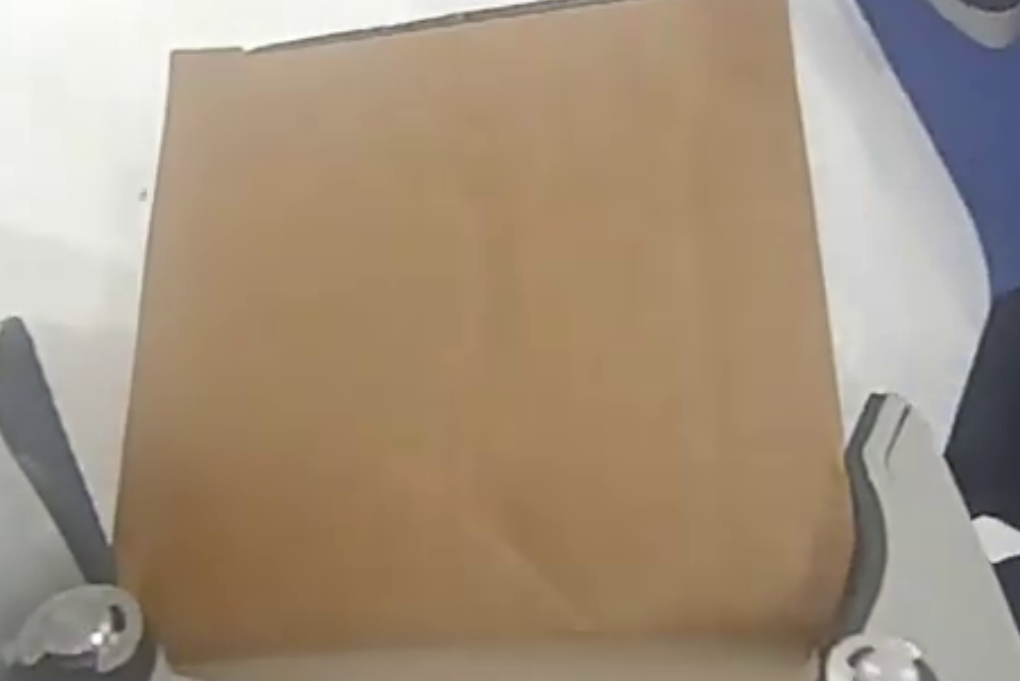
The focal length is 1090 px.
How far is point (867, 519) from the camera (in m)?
0.11
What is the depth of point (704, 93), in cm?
12.0
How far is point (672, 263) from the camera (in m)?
0.11
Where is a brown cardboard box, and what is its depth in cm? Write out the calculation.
Location: (480, 421)
Edges: (133, 402), (828, 331)
Span in pixels = sqrt((828 - 133)**2 + (402 - 331)**2) = 699 px
Real span ~ 7.4 cm
Depth = focal length * real span / span in pixels = 1090 * 7.4 / 699 = 11.5 cm
